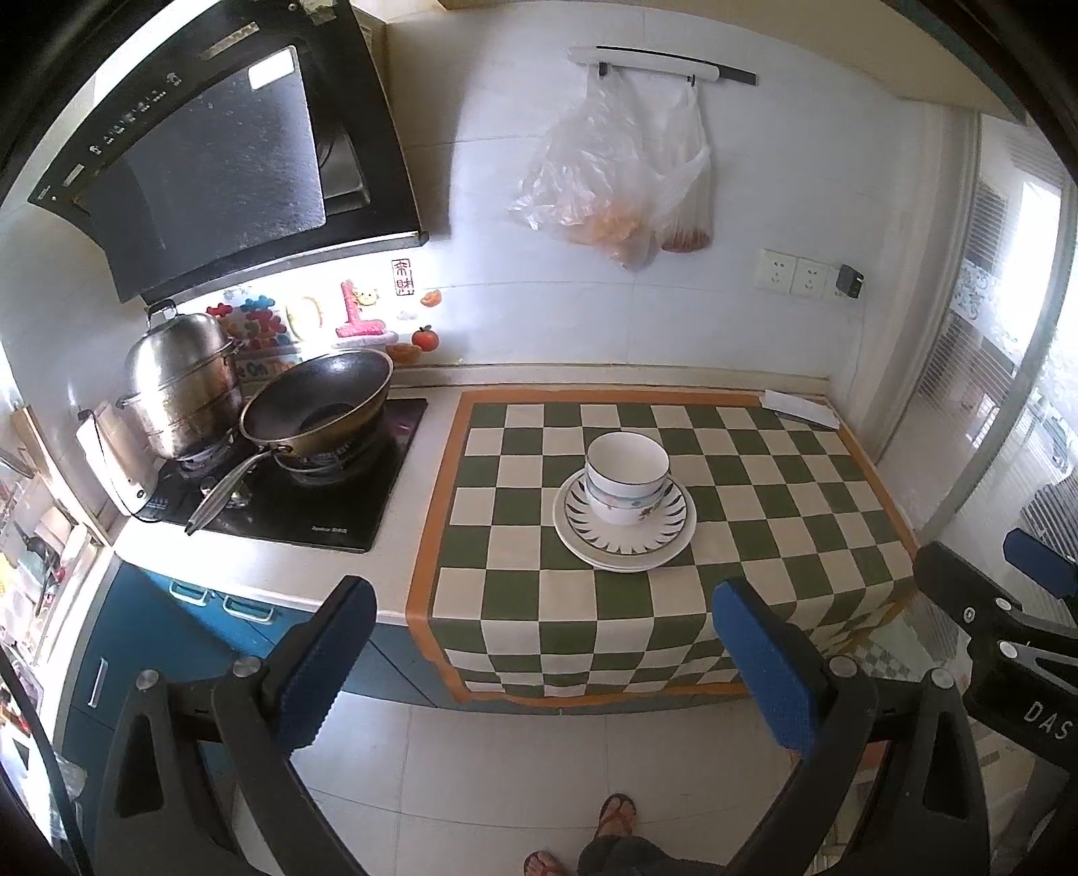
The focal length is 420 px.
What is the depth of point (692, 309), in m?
0.78
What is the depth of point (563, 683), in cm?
61.8
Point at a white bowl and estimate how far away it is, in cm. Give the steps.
Pixel: (623, 463)
Edge pixels: (585, 464), (668, 464)
Size in pixels = 668 - 585 = 83 px
True size ~ 11.0 cm
Depth = focal length * true size / size in pixels = 420 * 11.0 / 83 = 55.7 cm
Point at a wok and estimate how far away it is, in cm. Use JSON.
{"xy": [312, 409], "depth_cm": 73.1}
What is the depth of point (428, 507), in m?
0.64
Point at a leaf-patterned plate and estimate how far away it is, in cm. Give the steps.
Pixel: (641, 546)
Edge pixels: (553, 517), (694, 529)
Size in pixels = sqrt((694 - 553)**2 + (529 - 517)**2) = 142 px
True size ~ 19.8 cm
Depth = focal length * true size / size in pixels = 420 * 19.8 / 142 = 58.6 cm
